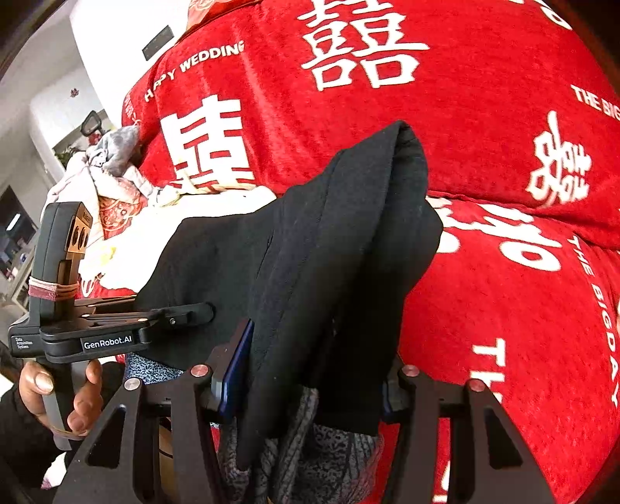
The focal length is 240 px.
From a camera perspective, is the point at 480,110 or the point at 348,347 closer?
the point at 348,347

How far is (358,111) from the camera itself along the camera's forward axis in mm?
366

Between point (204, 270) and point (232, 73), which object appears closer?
point (204, 270)

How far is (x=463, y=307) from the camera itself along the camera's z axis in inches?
9.21

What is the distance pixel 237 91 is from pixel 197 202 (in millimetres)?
342

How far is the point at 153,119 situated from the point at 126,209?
1.061 ft

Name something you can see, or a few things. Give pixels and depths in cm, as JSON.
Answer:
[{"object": "cloth", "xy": [329, 240], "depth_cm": 8.0}]

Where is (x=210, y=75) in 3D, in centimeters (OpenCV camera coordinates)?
(-24.8, -49.7, 44.2)

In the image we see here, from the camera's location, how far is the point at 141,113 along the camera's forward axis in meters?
0.56

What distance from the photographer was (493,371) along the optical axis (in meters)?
0.17

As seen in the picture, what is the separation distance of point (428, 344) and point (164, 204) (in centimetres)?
78.6

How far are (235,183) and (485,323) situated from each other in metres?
0.64

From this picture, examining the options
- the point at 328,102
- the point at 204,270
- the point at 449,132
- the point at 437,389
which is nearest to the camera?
the point at 437,389

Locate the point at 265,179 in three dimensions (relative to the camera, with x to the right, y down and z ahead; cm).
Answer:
(-9.9, -21.3, 56.4)

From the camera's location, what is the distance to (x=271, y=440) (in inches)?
2.80

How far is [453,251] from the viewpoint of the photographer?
0.976 ft

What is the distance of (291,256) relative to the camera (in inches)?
3.56

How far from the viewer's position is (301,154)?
1.551 feet
